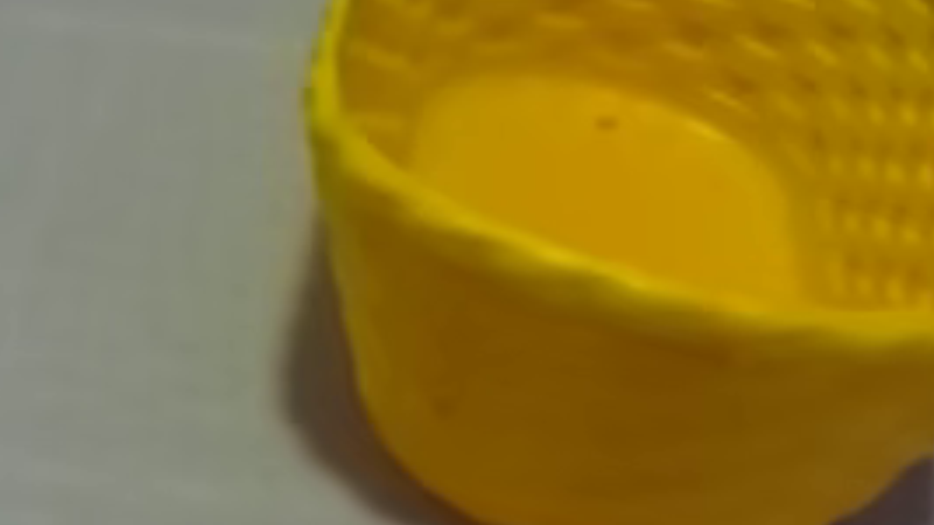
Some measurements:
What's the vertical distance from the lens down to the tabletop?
0.264 meters

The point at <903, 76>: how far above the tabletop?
0.059 meters

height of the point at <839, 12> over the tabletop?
0.059 meters

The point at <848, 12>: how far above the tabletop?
0.060 meters

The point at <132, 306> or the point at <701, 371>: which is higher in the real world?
the point at <701, 371>

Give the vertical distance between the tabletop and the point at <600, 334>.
0.091 meters

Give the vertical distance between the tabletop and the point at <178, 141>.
0.000 meters

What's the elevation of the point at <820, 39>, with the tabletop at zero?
0.047 meters

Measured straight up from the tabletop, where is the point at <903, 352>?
0.099 meters

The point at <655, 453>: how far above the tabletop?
0.056 meters

